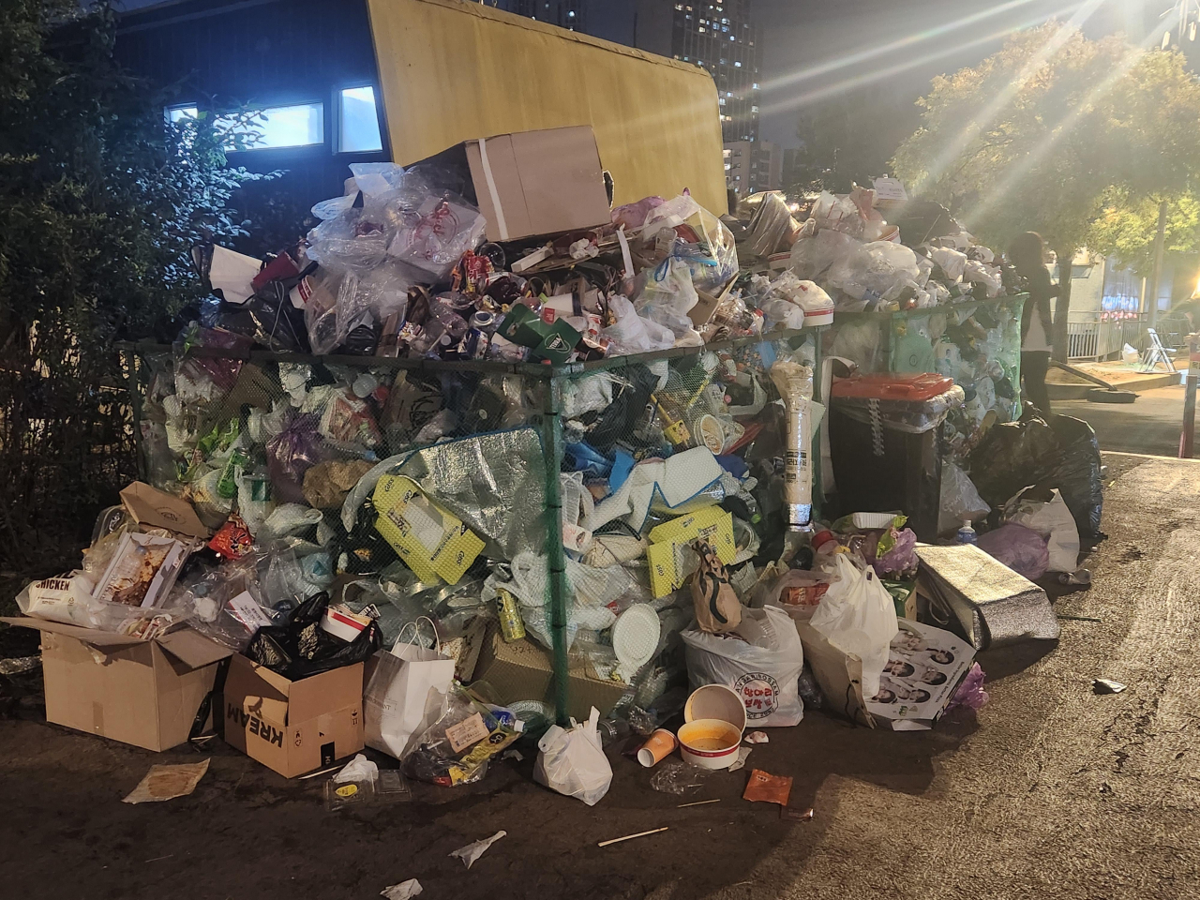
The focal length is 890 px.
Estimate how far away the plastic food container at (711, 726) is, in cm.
326.0
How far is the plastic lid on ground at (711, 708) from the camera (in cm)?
331.6
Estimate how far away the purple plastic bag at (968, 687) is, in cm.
356.6
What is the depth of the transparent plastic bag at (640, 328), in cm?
353.9
